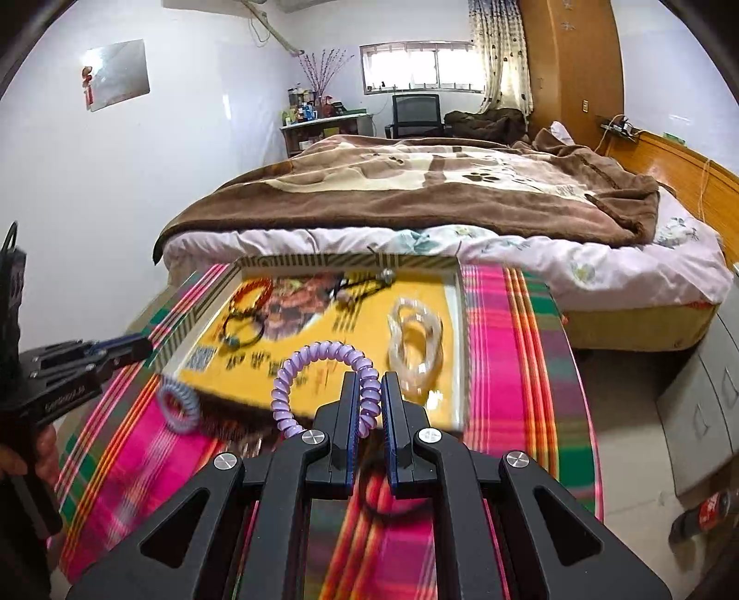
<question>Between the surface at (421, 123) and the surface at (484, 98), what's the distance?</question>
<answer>Just about 0.65 meters.</answer>
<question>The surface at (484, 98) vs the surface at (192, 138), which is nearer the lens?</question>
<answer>It's the surface at (192, 138).</answer>
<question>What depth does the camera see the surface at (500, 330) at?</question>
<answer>Approximately 0.28 meters.</answer>
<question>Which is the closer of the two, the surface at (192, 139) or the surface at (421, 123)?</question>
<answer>That's the surface at (192, 139).</answer>
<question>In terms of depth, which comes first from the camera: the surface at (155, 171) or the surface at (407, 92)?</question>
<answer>Looks like the surface at (155, 171).</answer>
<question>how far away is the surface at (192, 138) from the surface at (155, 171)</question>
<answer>The distance is about 0.35 meters.</answer>
